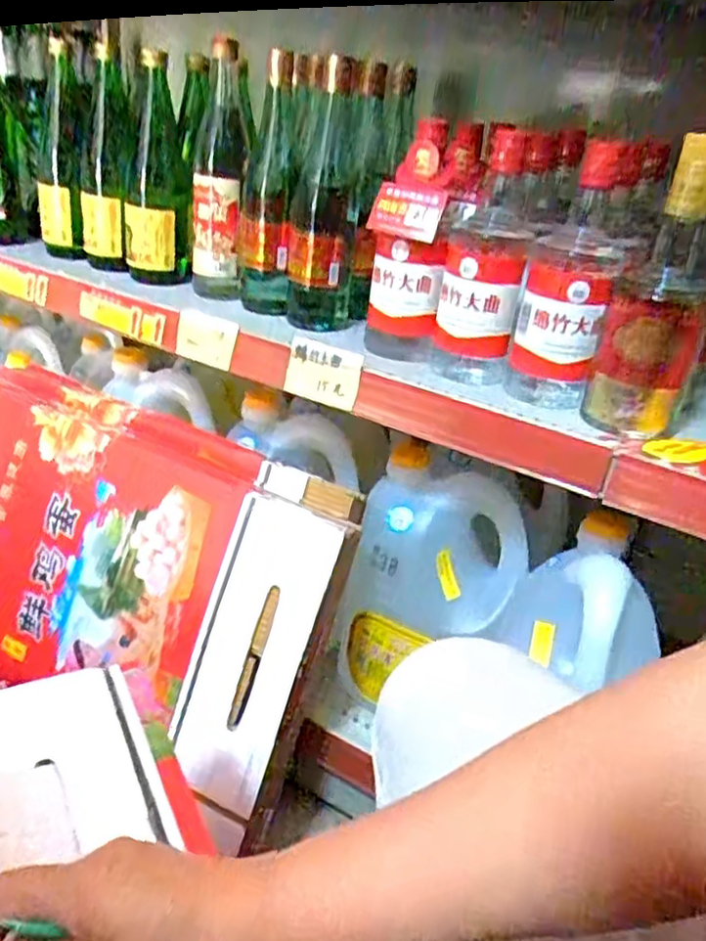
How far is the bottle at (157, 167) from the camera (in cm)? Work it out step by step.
Opposite edges: (159, 50), (159, 285)
True span: about 26.9 cm
Span in pixels = 285 - 50 = 235 px
Focal length: about 720 px
Distance = focal length * true span / span in pixels = 720 * 26.9 / 235 = 82.4 cm
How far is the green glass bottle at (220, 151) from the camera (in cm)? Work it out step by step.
Opposite edges: (229, 36), (209, 298)
True span: about 29.2 cm
Span in pixels = sqrt((229 - 209)^2 + (298 - 36)^2) = 263 px
Distance = focal length * true span / span in pixels = 720 * 29.2 / 263 = 79.9 cm
